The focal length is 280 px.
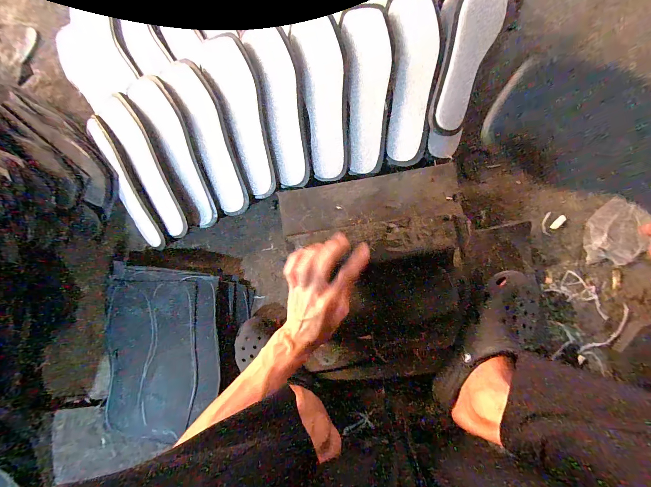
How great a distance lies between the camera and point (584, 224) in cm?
47.5

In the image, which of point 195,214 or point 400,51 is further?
point 195,214

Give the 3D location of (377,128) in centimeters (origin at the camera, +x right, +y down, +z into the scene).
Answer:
(8.5, -19.0, 45.9)

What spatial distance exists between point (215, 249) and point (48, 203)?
0.290 metres

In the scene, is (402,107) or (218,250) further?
(218,250)

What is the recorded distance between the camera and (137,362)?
503 millimetres

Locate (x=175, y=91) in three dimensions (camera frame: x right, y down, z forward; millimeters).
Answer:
(-247, -250, 458)

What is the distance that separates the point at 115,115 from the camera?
0.478 meters

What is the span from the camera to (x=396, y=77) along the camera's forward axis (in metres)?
0.438

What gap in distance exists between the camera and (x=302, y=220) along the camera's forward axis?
0.484 meters

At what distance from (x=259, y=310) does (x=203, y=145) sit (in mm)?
308

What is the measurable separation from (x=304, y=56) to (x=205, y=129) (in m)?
0.197

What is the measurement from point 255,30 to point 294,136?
17.3cm

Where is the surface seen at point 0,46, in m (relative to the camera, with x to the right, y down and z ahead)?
(-0.643, -0.391, 0.552)

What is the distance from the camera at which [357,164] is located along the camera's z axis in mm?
476

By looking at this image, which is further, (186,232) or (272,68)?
(186,232)

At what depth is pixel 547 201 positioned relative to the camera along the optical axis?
486 mm

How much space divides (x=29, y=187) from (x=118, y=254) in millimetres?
171

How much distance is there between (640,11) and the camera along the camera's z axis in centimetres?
44.3

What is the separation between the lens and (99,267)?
50.3 cm

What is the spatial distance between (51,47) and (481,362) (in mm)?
990
